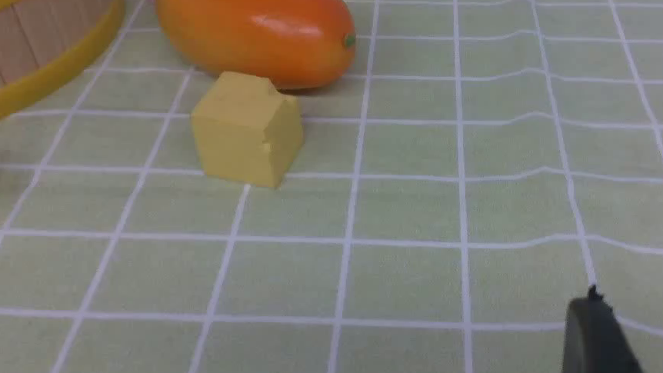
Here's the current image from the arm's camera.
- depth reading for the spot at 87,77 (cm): 39
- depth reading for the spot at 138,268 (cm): 29
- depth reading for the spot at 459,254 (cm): 28
